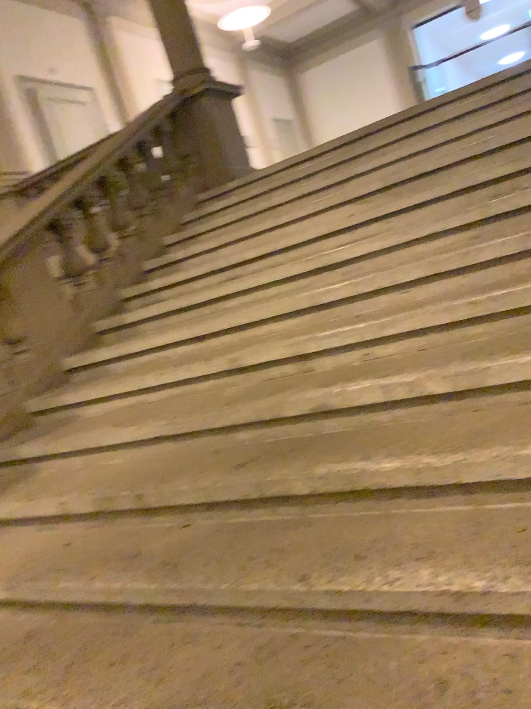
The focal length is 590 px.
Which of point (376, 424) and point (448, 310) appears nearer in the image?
point (376, 424)

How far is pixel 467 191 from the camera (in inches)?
115

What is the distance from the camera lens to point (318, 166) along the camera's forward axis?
14.0 ft

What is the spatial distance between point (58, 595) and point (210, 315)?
159 centimetres

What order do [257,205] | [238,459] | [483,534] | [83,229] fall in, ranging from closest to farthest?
[483,534] < [238,459] < [83,229] < [257,205]

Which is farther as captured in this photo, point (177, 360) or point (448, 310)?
point (177, 360)

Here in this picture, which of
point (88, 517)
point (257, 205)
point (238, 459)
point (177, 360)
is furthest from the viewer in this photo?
point (257, 205)

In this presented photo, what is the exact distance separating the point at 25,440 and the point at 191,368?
3.14 feet

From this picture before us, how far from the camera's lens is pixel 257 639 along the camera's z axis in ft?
5.10

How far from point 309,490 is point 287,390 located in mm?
541

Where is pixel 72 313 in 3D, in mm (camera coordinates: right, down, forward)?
(-1180, -207, 3629)

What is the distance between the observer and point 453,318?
218 centimetres

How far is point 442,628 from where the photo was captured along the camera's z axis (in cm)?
138

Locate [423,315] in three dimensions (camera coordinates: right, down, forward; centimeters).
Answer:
(61, -12, 227)

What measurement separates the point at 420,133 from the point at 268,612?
10.4 feet

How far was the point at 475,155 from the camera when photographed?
126 inches

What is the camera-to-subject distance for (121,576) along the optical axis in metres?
1.93

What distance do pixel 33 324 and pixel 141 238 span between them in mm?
1183

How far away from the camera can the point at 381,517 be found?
65.4 inches

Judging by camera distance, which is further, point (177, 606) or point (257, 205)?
point (257, 205)

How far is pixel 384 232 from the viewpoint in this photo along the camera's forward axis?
2904 millimetres

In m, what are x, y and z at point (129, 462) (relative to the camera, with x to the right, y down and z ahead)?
(-0.55, 0.48, 2.43)

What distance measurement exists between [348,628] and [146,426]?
141cm
